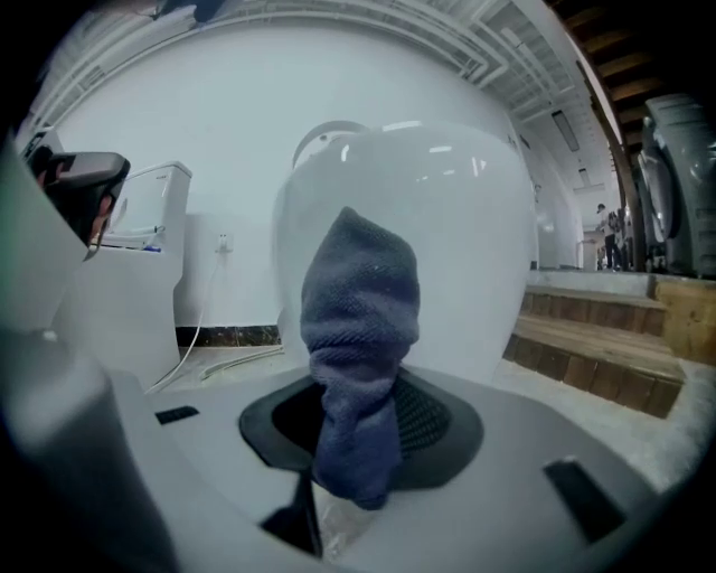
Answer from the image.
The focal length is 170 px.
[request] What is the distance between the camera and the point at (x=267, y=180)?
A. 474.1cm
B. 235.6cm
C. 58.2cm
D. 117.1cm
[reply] C
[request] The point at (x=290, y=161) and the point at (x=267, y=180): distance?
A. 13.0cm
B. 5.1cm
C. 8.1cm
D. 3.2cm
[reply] A
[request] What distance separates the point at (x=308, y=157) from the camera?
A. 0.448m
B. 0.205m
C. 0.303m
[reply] A
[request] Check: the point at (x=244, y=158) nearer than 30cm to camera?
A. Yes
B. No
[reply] B
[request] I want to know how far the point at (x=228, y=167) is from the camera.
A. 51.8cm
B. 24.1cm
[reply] A
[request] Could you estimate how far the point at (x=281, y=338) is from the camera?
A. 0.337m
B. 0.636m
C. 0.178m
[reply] B
